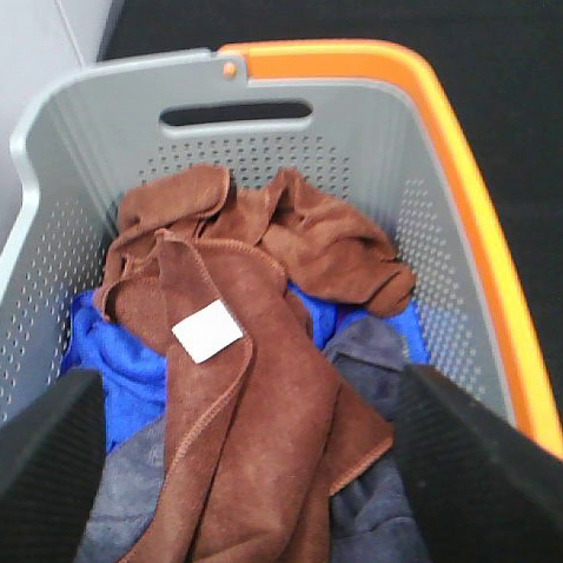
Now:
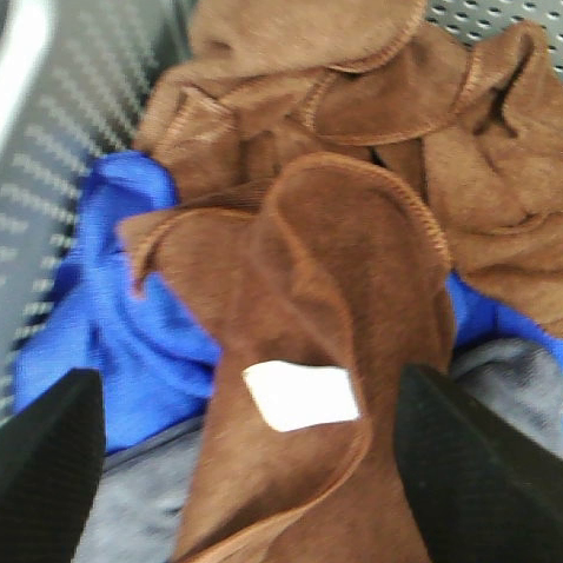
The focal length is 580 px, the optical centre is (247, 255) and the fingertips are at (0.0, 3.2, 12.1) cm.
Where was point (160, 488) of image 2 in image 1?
[149, 445]
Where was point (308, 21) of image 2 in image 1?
[173, 194]
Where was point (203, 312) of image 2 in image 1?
[151, 340]
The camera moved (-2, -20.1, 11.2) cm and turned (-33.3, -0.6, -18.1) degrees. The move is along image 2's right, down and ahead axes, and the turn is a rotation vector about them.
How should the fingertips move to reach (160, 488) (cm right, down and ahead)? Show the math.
Match in image 1: (149, 445)
Lens distortion: small
With the camera's turn undone = (149, 445) rotated by (33.3, 0.6, 18.1) degrees = (156, 64)
Disparity in y = 64 - 488 = -424 px
Pixels from centre = 64 - 255 = -191 px
Depth = (focal length * move down - pixels from centre * move ahead) / disparity = (580 * (-20.1) - (-191) * 11.2) / (-424) = (-11658 - (-2139.2)) / (-424) = -9518.8 / (-424) = 22.4 cm
Right of the camera = (x - centre x) * depth / focal length = (160 - 247) * 22.4 / 580 = -3.4 cm
Down from the camera = (y - centre y) * depth / focal length = (488 - 255) * 22.4 / 580 = 9.0 cm
Offset = (right, down, depth) - fingertips = (-3.4, 9.0, 22.4) - (0.0, 3.2, 12.1) = (-3.4, 5.8, 10.3) cm
Between the fingers? no
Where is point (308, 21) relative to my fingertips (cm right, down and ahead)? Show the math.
Match in image 1: (173, 194)
Lens distortion: small
With the camera's turn undone = (173, 194) rotated by (33.3, 0.6, 18.1) degrees = (253, -241)
Disparity in y = -241 - 21 = -262 px
Pixels from centre = -241 - 255 = -496 px
Depth = (focal length * move down - pixels from centre * move ahead) / disparity = (580 * (-20.1) - (-496) * 11.2) / (-262) = (-11658 - (-5555.2)) / (-262) = -6102.8 / (-262) = 23.3 cm
Right of the camera = (x - centre x) * depth / focal length = (308 - 247) * 23.3 / 580 = 2.5 cm
Down from the camera = (y - centre y) * depth / focal length = (21 - 255) * 23.3 / 580 = -9.4 cm
Offset = (right, down, depth) - fingertips = (2.5, -9.4, 23.3) - (0.0, 3.2, 12.1) = (2.5, -12.6, 11.2) cm
Between the fingers? no
